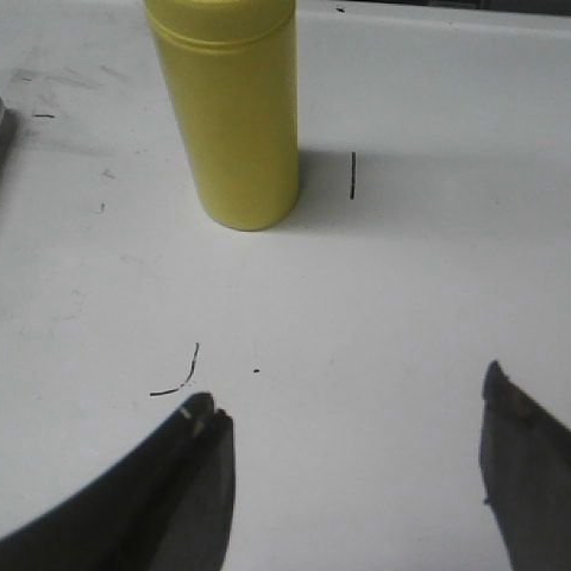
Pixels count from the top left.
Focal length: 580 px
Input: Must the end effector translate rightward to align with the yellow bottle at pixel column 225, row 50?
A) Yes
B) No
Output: B
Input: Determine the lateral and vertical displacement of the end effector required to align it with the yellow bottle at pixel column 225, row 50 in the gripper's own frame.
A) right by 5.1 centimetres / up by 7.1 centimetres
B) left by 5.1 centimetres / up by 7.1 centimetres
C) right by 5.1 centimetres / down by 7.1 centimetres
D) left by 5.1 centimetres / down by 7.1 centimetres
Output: B
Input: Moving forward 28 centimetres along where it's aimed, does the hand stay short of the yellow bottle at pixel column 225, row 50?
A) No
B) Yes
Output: A
